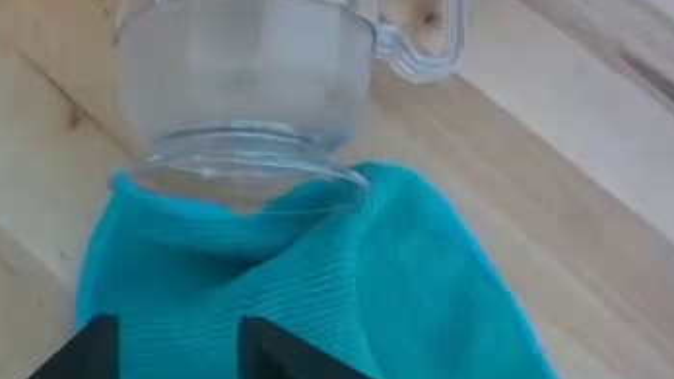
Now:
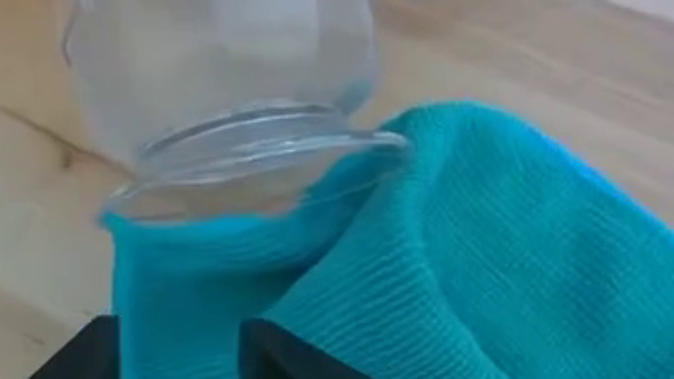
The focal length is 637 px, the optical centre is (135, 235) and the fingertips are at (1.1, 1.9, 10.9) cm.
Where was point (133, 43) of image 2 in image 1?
[187, 49]
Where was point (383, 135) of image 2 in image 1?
[353, 174]
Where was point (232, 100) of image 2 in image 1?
[248, 116]
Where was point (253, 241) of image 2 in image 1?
[222, 230]
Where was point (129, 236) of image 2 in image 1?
[124, 199]
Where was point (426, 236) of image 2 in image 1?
[357, 260]
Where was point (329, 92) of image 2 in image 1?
[321, 131]
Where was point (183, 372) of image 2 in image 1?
[132, 324]
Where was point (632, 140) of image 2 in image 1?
[512, 234]
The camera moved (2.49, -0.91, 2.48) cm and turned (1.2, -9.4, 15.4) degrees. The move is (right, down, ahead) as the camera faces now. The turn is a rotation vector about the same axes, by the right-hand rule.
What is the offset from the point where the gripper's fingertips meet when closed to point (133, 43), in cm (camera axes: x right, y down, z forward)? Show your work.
Same point in image 1: (187, 49)
Lens distortion: small
Without the rotation = (187, 49) rotated by (-1.2, 9.4, -15.4) degrees = (242, 38)
Shift in x = 242 - 133 = 109 px
Pixels from centre = 242 - 135 = 107 px
Depth = (focal length * move right - pixels from centre * move ahead) / shift = (637 * 2.49 - 107 * 2.48) / 109 = (1586.13 - 265.36) / 109 = 1320.77 / 109 = 12.1 cm
Right of the camera = (x - centre x) * depth / focal length = (133 - 135) * 12.1 / 637 = 0.0 cm
Down from the camera = (y - centre y) * depth / focal length = (43 - 235) * 12.1 / 637 = -3.6 cm
Offset = (right, down, depth) - fingertips = (0.0, -3.6, 12.1) - (1.1, 1.9, 10.9) = (-1.1, -5.5, 1.2) cm
Would closing now pinch that exact spot? no
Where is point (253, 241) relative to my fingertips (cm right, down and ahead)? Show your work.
Same point in image 1: (222, 230)
Lens distortion: small
Without the rotation = (222, 230) rotated by (-1.2, 9.4, -15.4) degrees = (328, 205)
Shift in x = 328 - 253 = 75 px
Pixels from centre = 328 - 135 = 193 px
Depth = (focal length * move right - pixels from centre * move ahead) / shift = (637 * 2.49 - 193 * 2.48) / 75 = (1586.13 - 478.64) / 75 = 1107.49 / 75 = 14.8 cm
Right of the camera = (x - centre x) * depth / focal length = (253 - 135) * 14.8 / 637 = 2.7 cm
Down from the camera = (y - centre y) * depth / focal length = (241 - 235) * 14.8 / 637 = 0.1 cm
Offset = (right, down, depth) - fingertips = (2.7, 0.1, 14.8) - (1.1, 1.9, 10.9) = (1.6, -1.8, 3.9) cm
Would closing now pinch that exact spot? no
